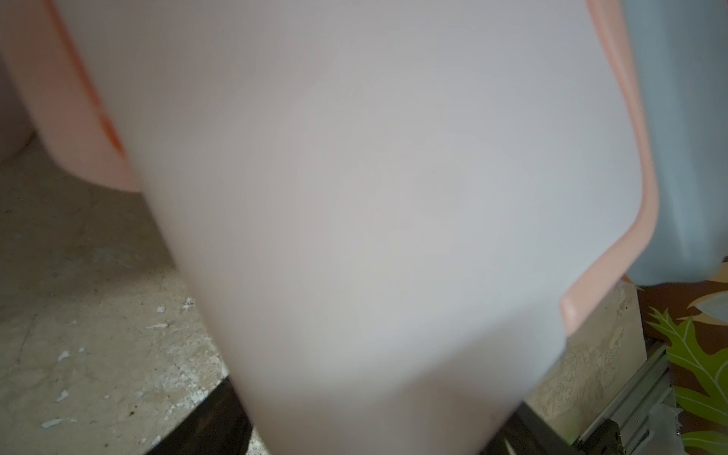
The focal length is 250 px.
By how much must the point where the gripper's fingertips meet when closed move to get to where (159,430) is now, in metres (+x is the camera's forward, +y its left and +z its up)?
(0.058, 0.123, -0.066)

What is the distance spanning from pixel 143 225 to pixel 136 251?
1.5 cm

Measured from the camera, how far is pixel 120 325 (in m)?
0.148

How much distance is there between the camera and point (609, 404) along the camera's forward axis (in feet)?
1.228

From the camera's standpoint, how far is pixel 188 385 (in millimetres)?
161

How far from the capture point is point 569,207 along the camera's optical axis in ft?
0.209

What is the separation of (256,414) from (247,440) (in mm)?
20

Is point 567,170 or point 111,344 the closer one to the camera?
point 567,170

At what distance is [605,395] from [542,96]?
1.665ft

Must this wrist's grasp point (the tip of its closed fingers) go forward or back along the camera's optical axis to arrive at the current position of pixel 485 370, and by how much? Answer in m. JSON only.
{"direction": "back", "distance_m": 0.033}

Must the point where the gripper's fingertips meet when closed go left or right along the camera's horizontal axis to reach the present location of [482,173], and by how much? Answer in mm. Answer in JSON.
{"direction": "right", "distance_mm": 26}

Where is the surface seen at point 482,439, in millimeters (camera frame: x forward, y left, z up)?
(60, -28, -48)

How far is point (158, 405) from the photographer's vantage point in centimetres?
15.4

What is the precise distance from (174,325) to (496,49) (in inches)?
8.01

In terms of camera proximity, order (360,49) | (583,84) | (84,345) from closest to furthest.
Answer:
(360,49) < (583,84) < (84,345)

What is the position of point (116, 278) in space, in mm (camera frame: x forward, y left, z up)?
(148, 144, -29)

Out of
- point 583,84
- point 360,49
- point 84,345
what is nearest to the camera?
point 360,49

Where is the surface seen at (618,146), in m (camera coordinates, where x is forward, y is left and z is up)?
(0.076, -0.077, 0.022)

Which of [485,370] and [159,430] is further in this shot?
[159,430]

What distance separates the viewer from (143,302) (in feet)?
0.502

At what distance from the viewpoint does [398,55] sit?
5.1cm

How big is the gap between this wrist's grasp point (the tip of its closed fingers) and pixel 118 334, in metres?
0.152

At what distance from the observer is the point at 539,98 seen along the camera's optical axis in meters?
0.064

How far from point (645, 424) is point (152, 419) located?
26.14 inches

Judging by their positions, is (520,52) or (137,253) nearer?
(520,52)

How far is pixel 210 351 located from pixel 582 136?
21.2 centimetres

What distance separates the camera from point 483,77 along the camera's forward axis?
0.058 m
